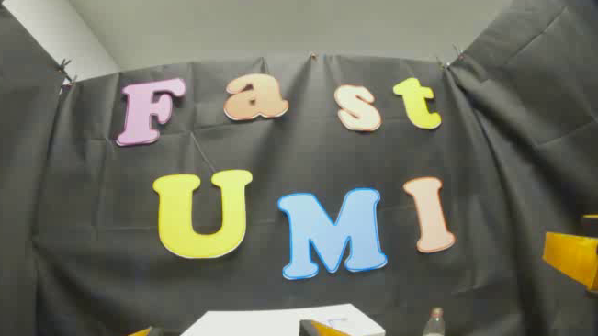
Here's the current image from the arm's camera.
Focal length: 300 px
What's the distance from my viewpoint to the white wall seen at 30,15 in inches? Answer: ~43 inches
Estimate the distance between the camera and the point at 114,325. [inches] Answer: ~27 inches
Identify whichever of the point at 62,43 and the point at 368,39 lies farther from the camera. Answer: the point at 368,39
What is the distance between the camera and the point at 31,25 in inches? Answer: ~44 inches
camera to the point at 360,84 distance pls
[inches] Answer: ~50 inches
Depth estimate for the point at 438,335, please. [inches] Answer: ~25 inches
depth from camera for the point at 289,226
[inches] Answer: ~38 inches
